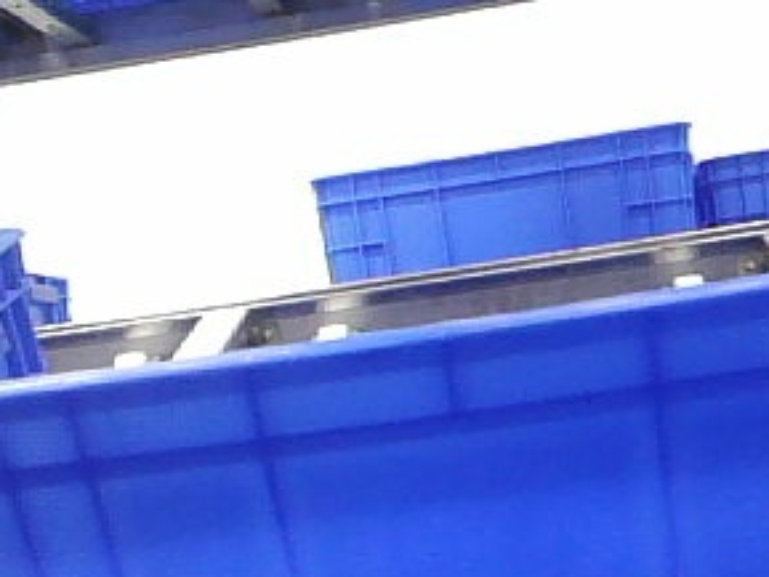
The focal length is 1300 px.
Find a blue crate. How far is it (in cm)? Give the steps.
Position in the image: (602, 190)
Edge pixels: (324, 232), (692, 174)
Apparent size = √((692 - 324)² + (232 - 174)²) = 373 px
Actual size ≈ 40.3 cm
Depth = focal length · actual size / apparent size = 1300 · 40.3 / 373 = 140.5 cm
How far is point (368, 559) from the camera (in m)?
0.471
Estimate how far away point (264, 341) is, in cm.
109.1
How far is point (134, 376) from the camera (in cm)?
44.9
